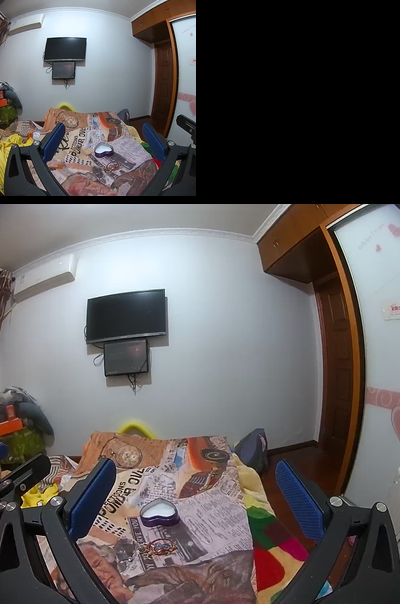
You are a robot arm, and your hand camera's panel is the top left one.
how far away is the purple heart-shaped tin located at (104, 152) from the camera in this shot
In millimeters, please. Roughly 408 millimeters
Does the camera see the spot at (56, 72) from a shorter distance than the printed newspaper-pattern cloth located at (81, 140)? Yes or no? No
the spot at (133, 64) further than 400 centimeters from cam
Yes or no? No
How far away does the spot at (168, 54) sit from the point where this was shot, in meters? Roughly 1.462 meters
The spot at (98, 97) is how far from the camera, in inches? Roughly 68.3 inches
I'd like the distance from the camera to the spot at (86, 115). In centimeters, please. Roughly 109.0 centimeters
